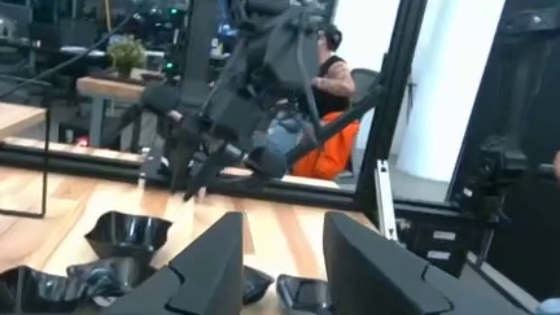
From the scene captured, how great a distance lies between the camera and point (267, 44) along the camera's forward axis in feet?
1.428

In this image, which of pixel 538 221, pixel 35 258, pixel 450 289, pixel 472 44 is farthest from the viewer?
pixel 472 44

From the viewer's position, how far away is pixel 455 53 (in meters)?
3.668

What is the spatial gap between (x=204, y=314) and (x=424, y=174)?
4029mm

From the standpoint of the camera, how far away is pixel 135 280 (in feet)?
1.389

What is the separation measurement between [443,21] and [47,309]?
3.945m

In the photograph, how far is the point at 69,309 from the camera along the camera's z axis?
1.193 ft

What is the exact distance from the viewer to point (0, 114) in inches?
17.44

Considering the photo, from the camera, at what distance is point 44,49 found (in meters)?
3.756

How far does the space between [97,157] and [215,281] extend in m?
0.802

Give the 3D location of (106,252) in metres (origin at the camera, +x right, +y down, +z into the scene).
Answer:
(-0.194, 0.106, 0.454)

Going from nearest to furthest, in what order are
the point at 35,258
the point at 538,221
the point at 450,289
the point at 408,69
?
1. the point at 450,289
2. the point at 35,258
3. the point at 408,69
4. the point at 538,221

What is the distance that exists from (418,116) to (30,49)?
3606mm

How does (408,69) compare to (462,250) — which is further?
(462,250)

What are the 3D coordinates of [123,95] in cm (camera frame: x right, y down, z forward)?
(-75.3, -29.9, 196.9)

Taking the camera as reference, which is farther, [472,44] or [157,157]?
[472,44]

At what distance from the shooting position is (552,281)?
216.7 cm

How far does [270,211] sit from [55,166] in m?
0.390

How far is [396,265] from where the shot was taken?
7.6 centimetres

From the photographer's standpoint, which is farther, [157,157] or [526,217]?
[526,217]

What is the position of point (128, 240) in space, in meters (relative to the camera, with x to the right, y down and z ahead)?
(-0.183, 0.101, 0.495)

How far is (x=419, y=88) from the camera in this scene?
386.3 centimetres

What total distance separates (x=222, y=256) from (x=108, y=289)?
36.7cm
